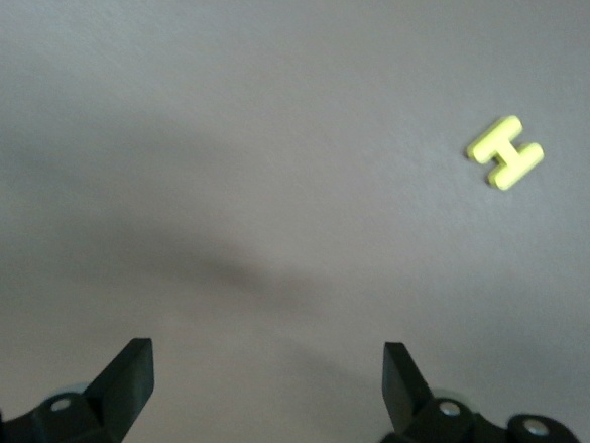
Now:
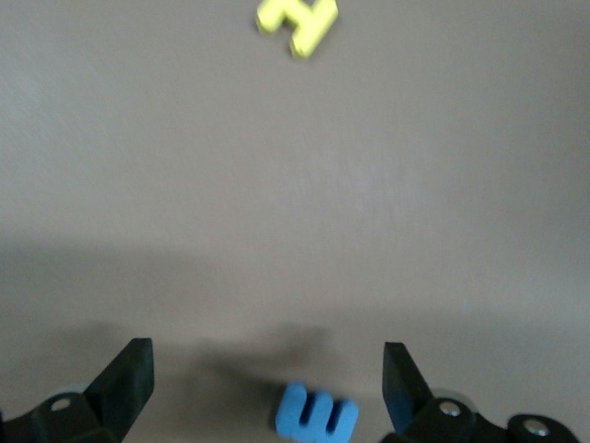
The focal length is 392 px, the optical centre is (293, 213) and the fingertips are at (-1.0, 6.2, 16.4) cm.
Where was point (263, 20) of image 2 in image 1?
[476, 157]
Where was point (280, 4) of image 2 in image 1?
[493, 145]
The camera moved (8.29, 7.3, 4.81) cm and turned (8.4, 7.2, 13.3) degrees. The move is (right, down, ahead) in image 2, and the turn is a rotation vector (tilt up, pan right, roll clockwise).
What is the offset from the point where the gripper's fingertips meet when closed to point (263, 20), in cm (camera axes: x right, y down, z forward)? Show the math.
Match in image 1: (476, 157)
Lens distortion: small
With the camera's turn undone = (476, 157) rotated by (-8.4, -7.2, -13.3) degrees = (407, 183)
Parallax in y = 183 - 20 = 163 px
Pixels from centre = 183 - 213 = -30 px
Depth = (focal length * move down - pixels from centre * move ahead) / parallax = (392 * 7.3 - (-30) * 4.81) / 163 = (2861.6 - (-144.3)) / 163 = 3005.9 / 163 = 18.4 cm
Right of the camera = (x - centre x) * depth / focal length = (263 - 293) * 18.4 / 392 = -1.4 cm
Down from the camera = (y - centre y) * depth / focal length = (20 - 213) * 18.4 / 392 = -9.1 cm
From the fingertips = (right, down, depth) - fingertips = (-1.4, -9.1, 18.4) - (-1.0, 6.2, 16.4) = (-0.4, -15.3, 2.0) cm
Would closing now pinch that exact spot? no
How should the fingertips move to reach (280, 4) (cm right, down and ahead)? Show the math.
Match in image 1: (493, 145)
Lens distortion: small
With the camera's turn undone = (493, 145) rotated by (-8.4, -7.2, -13.3) degrees = (419, 169)
Parallax in y = 169 - 4 = 165 px
Pixels from centre = 169 - 213 = -44 px
Depth = (focal length * move down - pixels from centre * move ahead) / parallax = (392 * 7.3 - (-44) * 4.81) / 165 = (2861.6 - (-211.64)) / 165 = 3073.24 / 165 = 18.6 cm
Right of the camera = (x - centre x) * depth / focal length = (280 - 293) * 18.6 / 392 = -0.6 cm
Down from the camera = (y - centre y) * depth / focal length = (4 - 213) * 18.6 / 392 = -9.9 cm
From the fingertips = (right, down, depth) - fingertips = (-0.6, -9.9, 18.6) - (-1.0, 6.2, 16.4) = (0.4, -16.1, 2.2) cm
Would closing now pinch that exact spot? no
